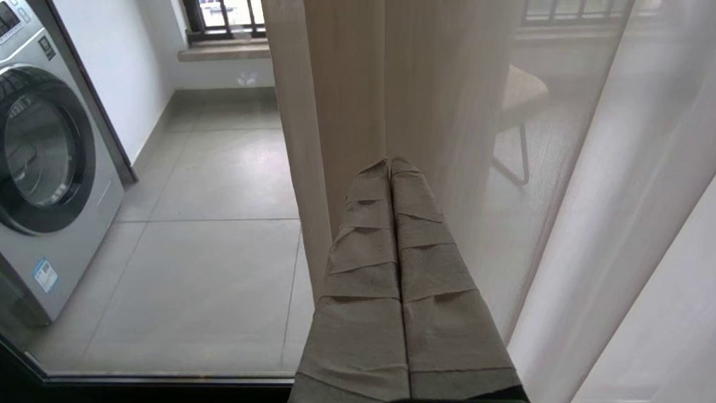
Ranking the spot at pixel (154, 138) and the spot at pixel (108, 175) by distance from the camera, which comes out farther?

the spot at pixel (154, 138)

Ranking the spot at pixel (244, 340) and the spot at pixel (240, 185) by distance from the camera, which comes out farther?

the spot at pixel (240, 185)

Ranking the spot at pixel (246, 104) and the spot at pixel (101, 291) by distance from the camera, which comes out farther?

the spot at pixel (246, 104)

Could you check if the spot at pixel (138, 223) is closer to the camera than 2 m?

yes

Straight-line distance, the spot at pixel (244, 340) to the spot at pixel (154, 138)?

about 1.08 m

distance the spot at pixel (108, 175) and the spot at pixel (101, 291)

about 0.41 m

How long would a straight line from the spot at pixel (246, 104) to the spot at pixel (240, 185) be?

about 0.53 m

